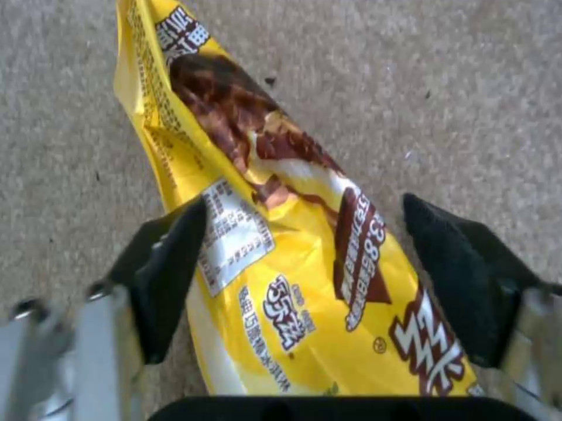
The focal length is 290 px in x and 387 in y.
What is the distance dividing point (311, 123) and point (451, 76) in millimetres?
85

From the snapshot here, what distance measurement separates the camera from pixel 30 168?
140 mm

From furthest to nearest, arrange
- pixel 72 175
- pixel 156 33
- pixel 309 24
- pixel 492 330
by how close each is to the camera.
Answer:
pixel 309 24 > pixel 72 175 > pixel 156 33 > pixel 492 330

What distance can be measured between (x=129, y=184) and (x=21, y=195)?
51mm

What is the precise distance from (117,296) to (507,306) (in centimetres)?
10.3

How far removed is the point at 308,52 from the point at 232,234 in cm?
9.3

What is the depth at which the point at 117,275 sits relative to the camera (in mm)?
79

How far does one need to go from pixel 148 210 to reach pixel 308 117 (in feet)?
0.290

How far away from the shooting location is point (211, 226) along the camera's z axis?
4.80 inches

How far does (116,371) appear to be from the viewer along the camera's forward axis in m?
0.061

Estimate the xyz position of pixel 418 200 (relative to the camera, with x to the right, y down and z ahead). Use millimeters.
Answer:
(60, -3, 125)

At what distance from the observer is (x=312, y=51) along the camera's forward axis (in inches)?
6.37

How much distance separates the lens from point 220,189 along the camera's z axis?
124 mm

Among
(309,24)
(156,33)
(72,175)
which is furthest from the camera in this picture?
(309,24)

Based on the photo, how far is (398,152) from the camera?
150 millimetres

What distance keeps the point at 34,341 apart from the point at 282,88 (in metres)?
0.129

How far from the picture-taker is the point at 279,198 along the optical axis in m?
0.120

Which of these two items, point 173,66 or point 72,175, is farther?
point 72,175

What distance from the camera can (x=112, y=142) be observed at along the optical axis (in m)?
0.146

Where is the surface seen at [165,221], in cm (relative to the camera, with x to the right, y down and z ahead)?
(-4.2, 0.3, 10.3)

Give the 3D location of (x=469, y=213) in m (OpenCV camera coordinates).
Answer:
(0.095, 0.001, 0.144)

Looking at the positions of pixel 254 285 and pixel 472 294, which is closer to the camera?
pixel 472 294

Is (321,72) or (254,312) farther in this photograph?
(321,72)
